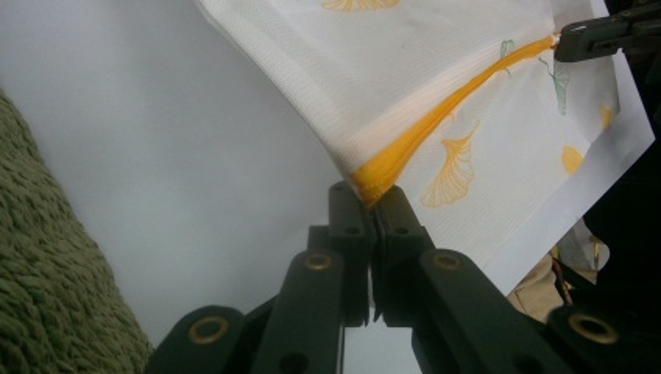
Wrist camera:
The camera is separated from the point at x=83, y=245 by 11.9 centimetres.
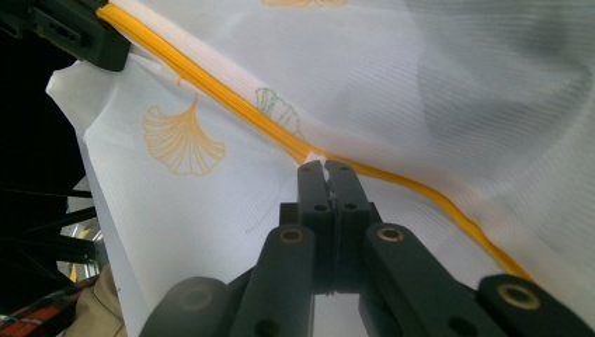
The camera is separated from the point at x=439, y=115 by 10.7 centimetres.
